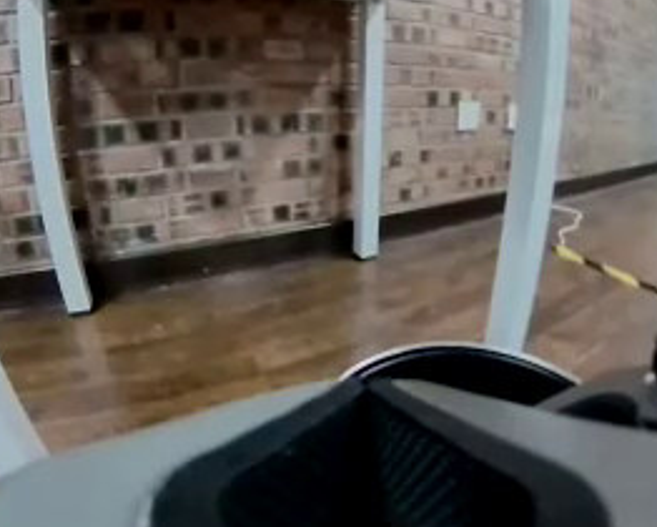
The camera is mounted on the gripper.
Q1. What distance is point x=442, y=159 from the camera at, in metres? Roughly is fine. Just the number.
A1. 1.07

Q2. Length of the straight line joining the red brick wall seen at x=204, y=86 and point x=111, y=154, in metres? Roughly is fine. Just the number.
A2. 0.24

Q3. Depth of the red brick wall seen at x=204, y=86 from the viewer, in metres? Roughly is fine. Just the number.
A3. 0.72

